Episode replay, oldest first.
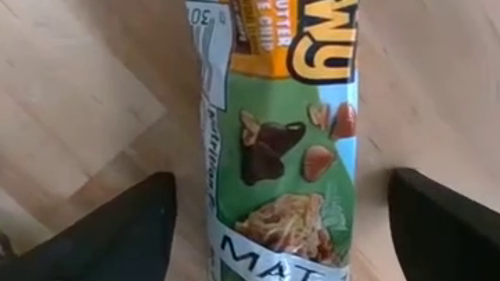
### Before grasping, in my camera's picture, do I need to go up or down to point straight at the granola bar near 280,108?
Go up.

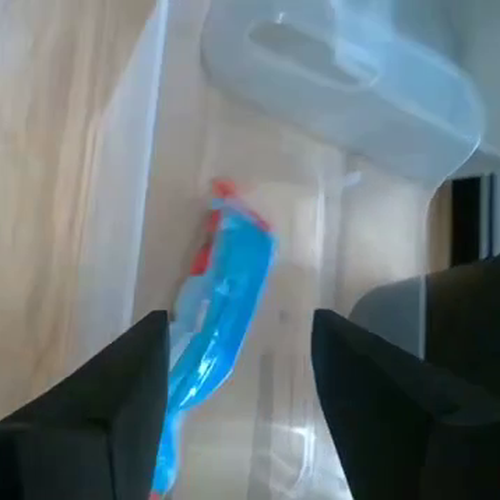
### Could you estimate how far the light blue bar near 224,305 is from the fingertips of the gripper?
Around 69 millimeters, I'd say.

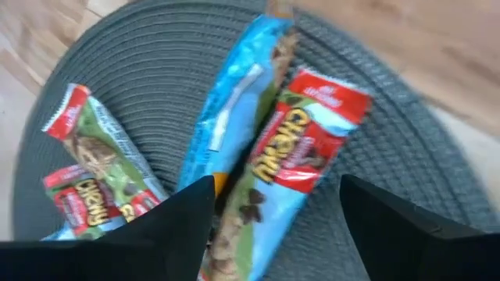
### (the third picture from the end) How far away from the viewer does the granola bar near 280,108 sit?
Depth: 70 millimeters.

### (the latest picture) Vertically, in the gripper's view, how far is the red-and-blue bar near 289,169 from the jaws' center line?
9 millimeters up in the tool frame.

